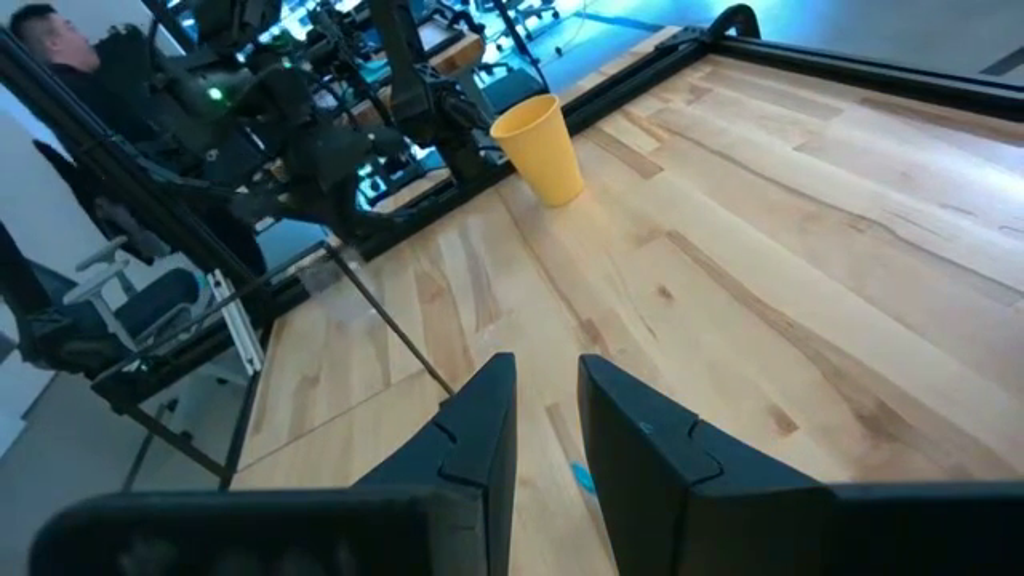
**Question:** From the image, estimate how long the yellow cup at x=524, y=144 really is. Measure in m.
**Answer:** approx. 0.124 m

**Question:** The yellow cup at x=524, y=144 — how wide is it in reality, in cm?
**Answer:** approx. 6.6 cm

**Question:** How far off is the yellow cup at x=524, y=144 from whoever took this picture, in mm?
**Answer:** approx. 556 mm

